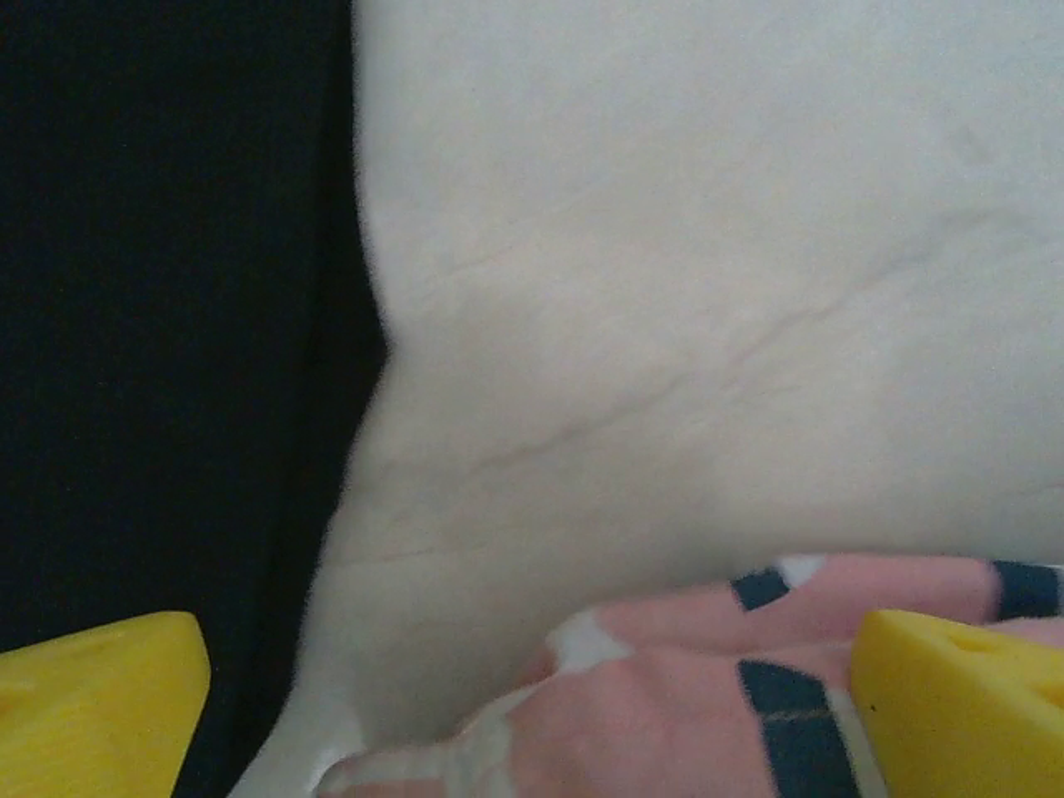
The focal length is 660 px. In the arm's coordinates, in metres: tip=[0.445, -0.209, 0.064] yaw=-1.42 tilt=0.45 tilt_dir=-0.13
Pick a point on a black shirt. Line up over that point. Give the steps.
Black shirt: pixel (167, 333)
Spot straight below the gripper: (500, 573)
Offset right in the image ≈ -0.063 m
Offset up in the image ≈ 0.048 m
Image right, in the arm's axes = (cos(yaw), sin(yaw)) = (cos(-1.42), sin(-1.42)) = (0.150, -0.989)
Image up, in the arm's axes = (-sin(yaw), cos(yaw)) = (0.989, 0.150)
Move = offset right × image right + offset up × image up = -0.063 × (0.150, -0.989) + 0.048 × (0.989, 0.150) = (0.038, 0.070) m
Target = tip + move = (0.445, -0.209) + (0.038, 0.070) = (0.483, -0.139) m
Length of the move = √(0.038² + 0.070²) = 0.080 m
Already lined up (within 0.02 m)? 0.080 ≥ 0.02, so no
